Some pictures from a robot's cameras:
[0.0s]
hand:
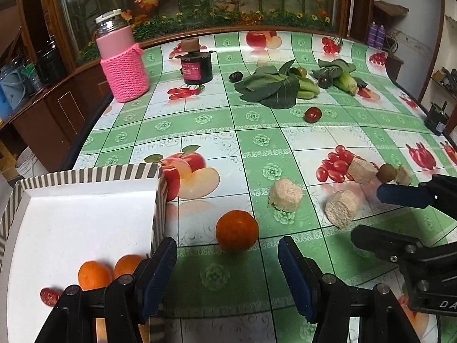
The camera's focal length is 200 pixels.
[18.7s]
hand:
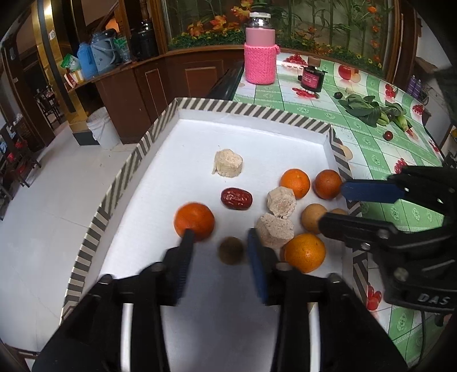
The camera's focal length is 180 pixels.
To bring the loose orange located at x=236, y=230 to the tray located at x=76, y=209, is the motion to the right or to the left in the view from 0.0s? left
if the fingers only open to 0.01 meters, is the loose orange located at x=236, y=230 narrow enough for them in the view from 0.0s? No
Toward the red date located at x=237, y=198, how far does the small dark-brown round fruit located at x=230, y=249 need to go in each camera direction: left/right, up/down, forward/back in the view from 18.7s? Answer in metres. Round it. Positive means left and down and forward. -0.01, -0.04, +0.01
